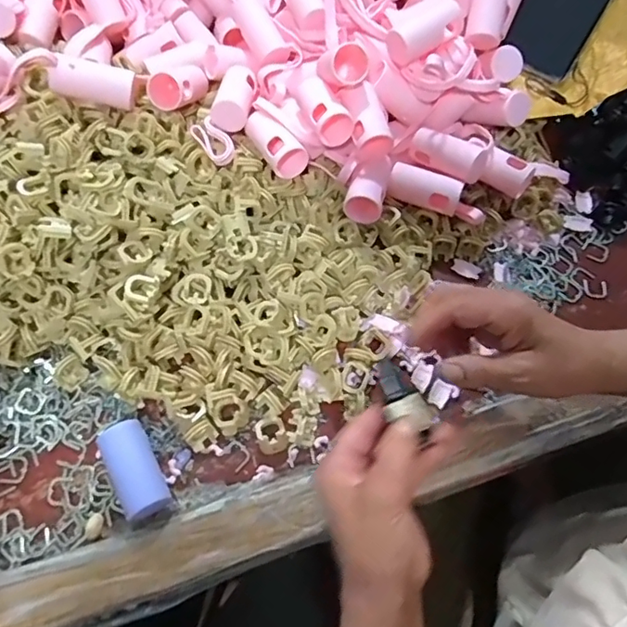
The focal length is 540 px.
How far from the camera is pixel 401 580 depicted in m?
0.298

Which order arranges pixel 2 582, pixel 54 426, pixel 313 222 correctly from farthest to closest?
1. pixel 313 222
2. pixel 54 426
3. pixel 2 582

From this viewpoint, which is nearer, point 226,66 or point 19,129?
point 19,129

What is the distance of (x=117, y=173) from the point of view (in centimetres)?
41.6

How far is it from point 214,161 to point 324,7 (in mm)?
170

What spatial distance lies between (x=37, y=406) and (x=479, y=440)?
331mm

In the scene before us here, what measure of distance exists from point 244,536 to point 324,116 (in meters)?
0.317

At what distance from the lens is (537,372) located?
0.323 metres

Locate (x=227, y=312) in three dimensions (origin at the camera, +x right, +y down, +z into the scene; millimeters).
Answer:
(-68, -3, 423)

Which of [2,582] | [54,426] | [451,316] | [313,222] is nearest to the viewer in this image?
[451,316]

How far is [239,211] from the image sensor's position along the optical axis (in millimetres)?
425

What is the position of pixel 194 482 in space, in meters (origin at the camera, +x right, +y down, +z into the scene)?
(-0.087, 0.121, 0.399)

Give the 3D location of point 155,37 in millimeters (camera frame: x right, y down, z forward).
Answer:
(-152, -265, 496)

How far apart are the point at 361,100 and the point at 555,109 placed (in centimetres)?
19.5

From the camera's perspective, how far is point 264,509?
38.2cm

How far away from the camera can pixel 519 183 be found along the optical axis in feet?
1.508

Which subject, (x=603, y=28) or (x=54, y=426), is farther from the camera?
(x=603, y=28)

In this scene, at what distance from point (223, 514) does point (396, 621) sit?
0.138 metres

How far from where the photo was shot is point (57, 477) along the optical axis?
396 millimetres

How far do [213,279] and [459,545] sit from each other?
0.390m

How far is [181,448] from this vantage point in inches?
16.02

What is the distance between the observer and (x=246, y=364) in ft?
1.400

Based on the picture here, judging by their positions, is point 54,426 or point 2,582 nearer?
point 2,582
